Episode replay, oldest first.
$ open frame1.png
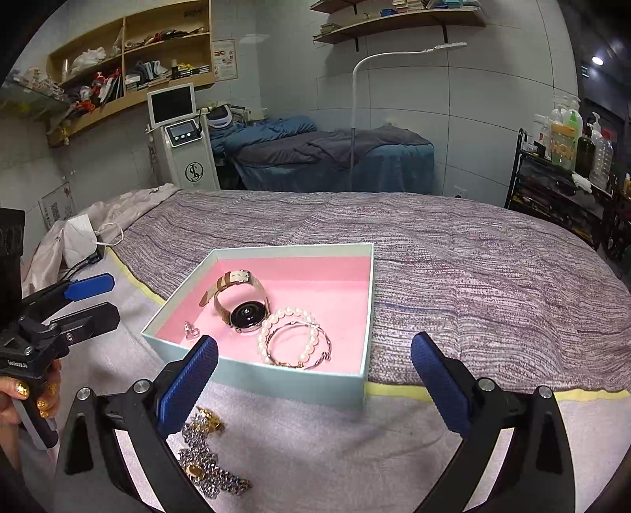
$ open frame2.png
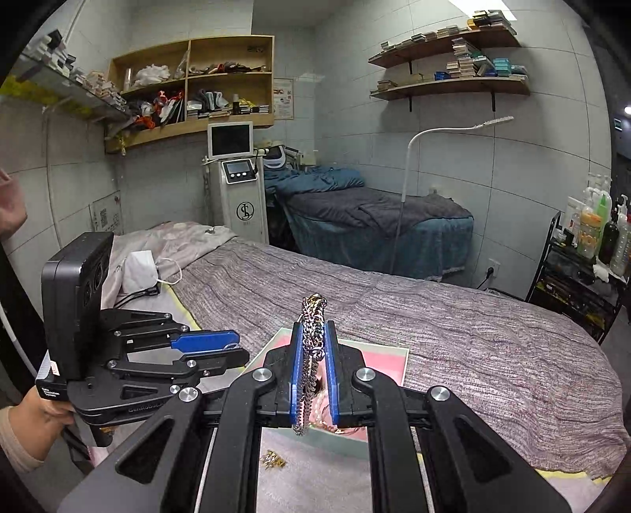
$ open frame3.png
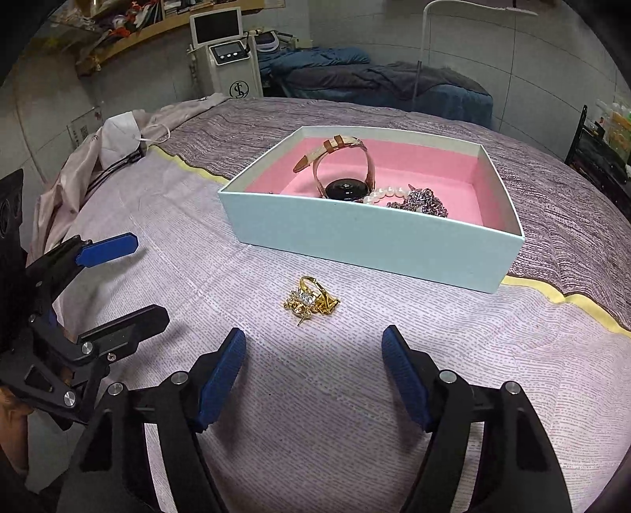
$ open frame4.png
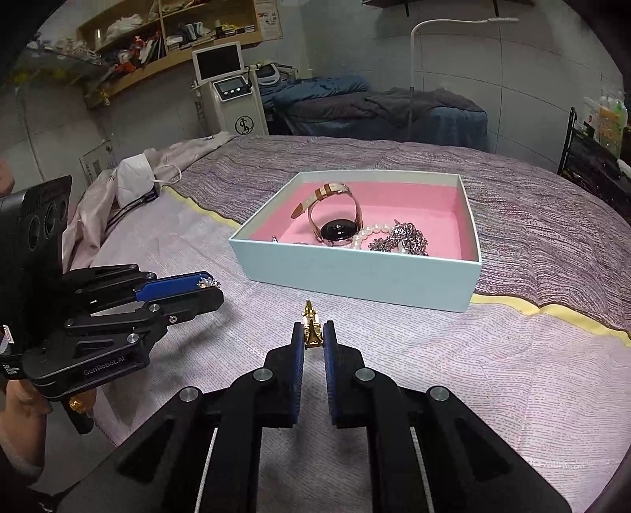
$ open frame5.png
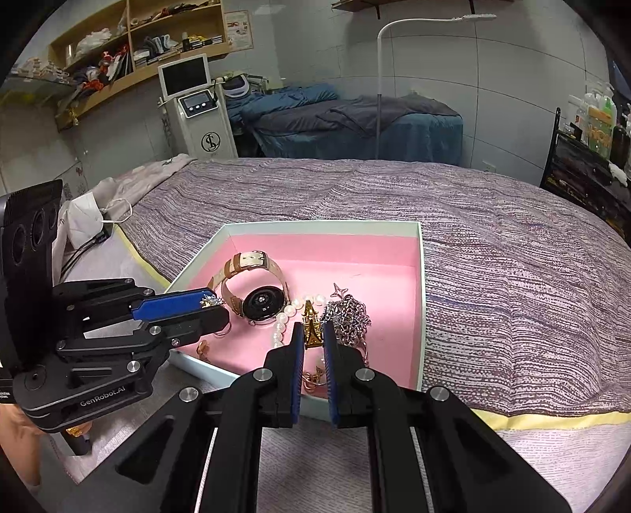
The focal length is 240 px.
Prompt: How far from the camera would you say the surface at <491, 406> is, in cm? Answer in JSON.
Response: {"answer_cm": 9.8}

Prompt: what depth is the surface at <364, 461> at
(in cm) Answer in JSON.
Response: {"answer_cm": 10.1}

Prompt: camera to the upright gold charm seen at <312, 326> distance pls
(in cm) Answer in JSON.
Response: {"answer_cm": 14.3}

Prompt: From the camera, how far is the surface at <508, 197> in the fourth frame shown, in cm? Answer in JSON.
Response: {"answer_cm": 24.1}

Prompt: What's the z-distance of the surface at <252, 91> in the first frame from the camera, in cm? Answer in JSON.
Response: {"answer_cm": 229.1}

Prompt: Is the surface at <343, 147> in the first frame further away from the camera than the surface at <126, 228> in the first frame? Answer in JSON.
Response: {"answer": true}

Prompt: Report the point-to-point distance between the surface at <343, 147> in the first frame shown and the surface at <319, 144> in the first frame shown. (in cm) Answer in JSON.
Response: {"answer_cm": 13.0}

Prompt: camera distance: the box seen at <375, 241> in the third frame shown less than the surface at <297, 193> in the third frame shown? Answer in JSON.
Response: {"answer": true}

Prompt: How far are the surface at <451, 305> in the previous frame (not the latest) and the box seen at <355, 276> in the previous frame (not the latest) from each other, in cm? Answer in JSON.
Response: {"answer_cm": 7.4}

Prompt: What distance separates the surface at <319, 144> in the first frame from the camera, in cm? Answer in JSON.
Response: {"answer_cm": 94.0}

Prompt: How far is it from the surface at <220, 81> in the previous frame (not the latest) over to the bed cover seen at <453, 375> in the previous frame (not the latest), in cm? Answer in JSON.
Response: {"answer_cm": 181.7}

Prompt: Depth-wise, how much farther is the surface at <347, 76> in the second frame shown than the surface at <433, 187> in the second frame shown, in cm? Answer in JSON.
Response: {"answer_cm": 43.4}

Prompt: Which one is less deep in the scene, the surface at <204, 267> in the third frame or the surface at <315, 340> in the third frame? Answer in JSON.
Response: {"answer": "surface at <315, 340> in the third frame"}

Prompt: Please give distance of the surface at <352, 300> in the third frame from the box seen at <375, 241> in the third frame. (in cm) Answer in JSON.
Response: {"answer_cm": 3.7}

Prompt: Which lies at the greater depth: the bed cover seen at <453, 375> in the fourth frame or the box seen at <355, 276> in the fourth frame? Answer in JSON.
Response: {"answer": "box"}

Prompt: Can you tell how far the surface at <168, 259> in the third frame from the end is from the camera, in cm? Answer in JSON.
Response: {"answer_cm": 18.5}

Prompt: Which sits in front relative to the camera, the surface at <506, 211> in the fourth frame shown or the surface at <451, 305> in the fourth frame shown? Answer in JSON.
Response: {"answer": "surface at <451, 305> in the fourth frame shown"}

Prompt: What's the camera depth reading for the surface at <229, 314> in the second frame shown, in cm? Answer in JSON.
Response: {"answer_cm": 48.1}

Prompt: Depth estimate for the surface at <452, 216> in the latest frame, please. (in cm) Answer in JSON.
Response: {"answer_cm": 24.0}

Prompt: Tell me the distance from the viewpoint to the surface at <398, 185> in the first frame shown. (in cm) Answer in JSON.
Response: {"answer_cm": 92.6}

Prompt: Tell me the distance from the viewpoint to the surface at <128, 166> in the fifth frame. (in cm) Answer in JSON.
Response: {"answer_cm": 137.7}

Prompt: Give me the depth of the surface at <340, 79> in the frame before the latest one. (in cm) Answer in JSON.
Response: {"answer_cm": 155.4}

